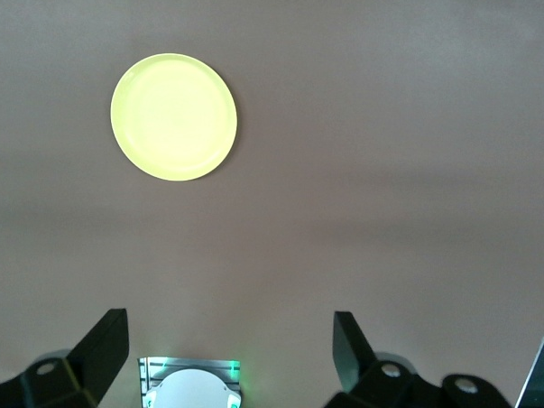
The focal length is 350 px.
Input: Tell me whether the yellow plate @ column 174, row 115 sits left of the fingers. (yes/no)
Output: yes
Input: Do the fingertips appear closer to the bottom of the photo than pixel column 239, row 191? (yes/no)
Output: yes
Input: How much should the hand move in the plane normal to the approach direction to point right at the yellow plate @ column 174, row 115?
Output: 11.1 cm to the left and 13.4 cm up
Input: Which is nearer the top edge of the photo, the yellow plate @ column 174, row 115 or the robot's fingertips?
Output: the yellow plate @ column 174, row 115
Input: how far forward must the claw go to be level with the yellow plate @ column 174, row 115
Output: 38.1 cm
